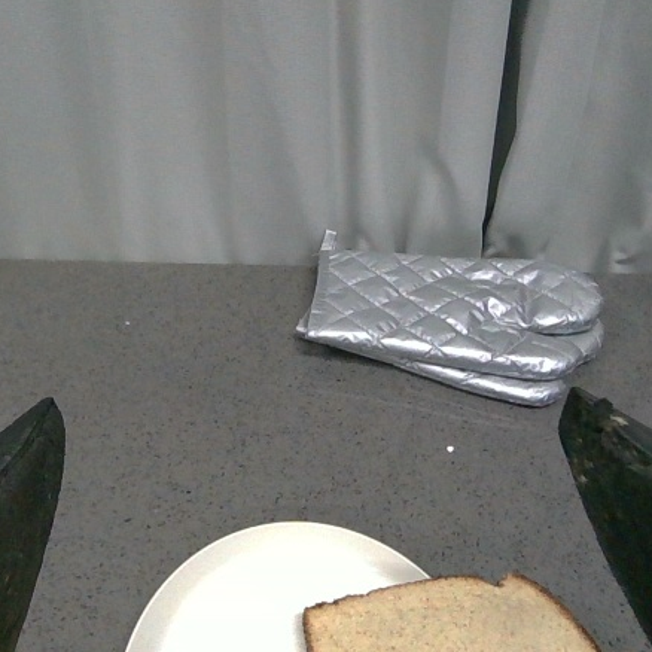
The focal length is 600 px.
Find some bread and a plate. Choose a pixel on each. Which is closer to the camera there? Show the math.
Bread: pixel (444, 614), depth ≈ 30.5 cm
Plate: pixel (238, 599), depth ≈ 33.9 cm
Compare the depths: 30.5 < 33.9
Closer: bread
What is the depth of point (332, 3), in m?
0.502
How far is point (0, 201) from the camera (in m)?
0.605
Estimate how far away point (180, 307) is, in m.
0.574
